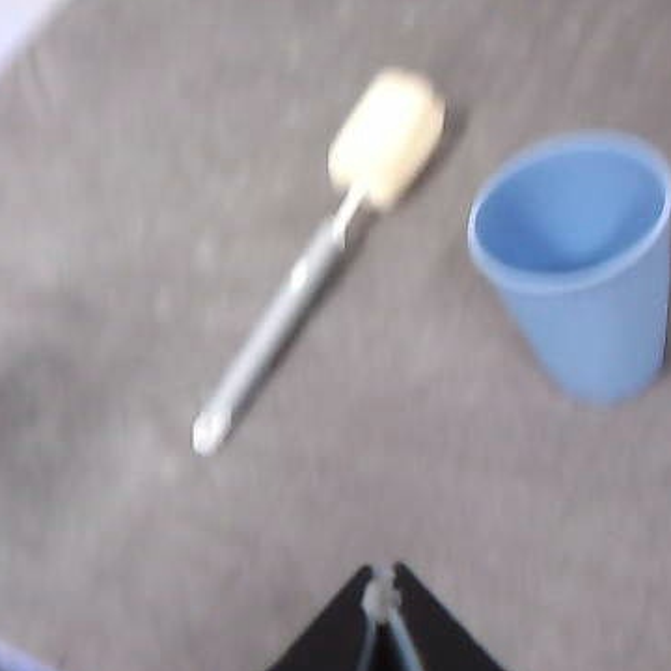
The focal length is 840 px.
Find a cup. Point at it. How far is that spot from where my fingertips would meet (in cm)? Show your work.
Where the fingertips would meet: pixel (383, 586), depth ≈ 13.4 cm
Cup: pixel (569, 239), depth ≈ 39.3 cm
Forward = object depth − fingertip depth = 39.3 − 13.4 = 25.9 cm
Right of the fingertips ≈ 8.7 cm
Down from the fingertips ≈ -11.2 cm
Straight-line distance = √(forward² + right² + down²) = √(25.9² + 8.7² + (-11.2)²) = 29.5 cm
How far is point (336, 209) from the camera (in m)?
0.563
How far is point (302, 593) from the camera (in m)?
0.419
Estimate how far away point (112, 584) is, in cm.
46.7
